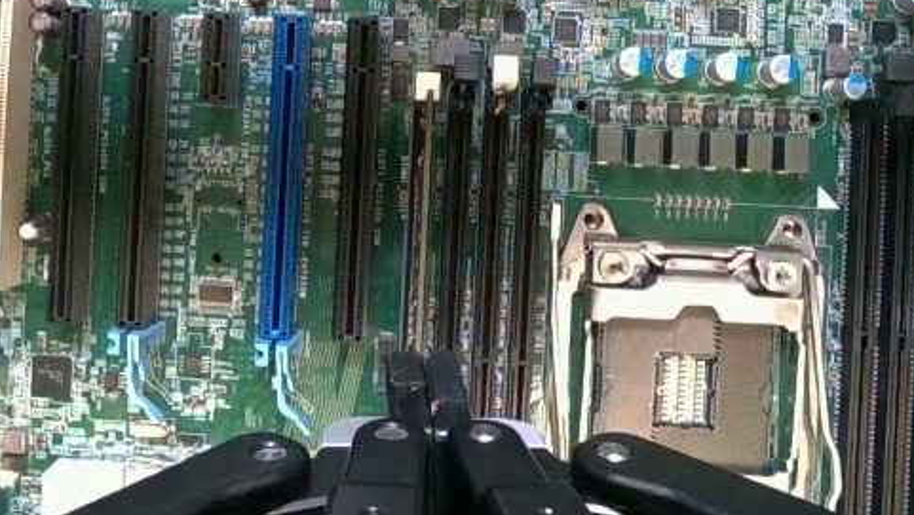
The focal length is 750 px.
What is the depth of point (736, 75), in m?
0.204
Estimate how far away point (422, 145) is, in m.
0.211
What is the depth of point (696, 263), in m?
0.207
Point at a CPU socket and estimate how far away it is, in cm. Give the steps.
Position in the image: (686, 365)
Opposite edges: (553, 345), (820, 358)
Apparent size = √((820 − 553)² + (358 − 345)²) = 267 px
Physical size ≈ 7.6 cm
Distance from the camera = focal length × physical size ÷ apparent size = 750 × 7.6 ÷ 267 = 21.3 cm
